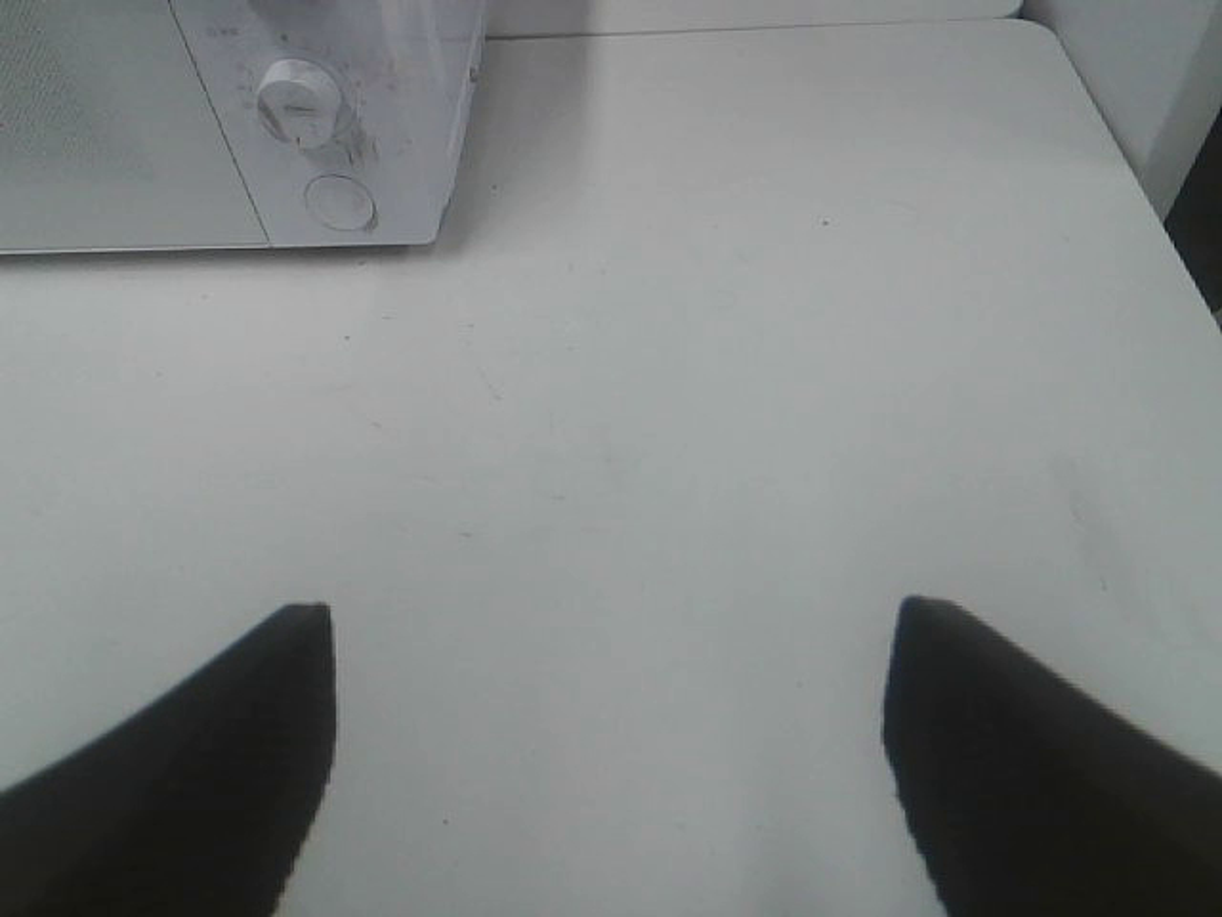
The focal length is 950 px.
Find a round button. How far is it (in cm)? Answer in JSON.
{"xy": [337, 199], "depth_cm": 50.3}
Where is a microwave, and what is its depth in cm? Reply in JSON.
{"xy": [167, 123], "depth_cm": 47.0}
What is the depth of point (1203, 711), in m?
0.36
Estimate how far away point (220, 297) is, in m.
0.53
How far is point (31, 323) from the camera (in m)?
0.53
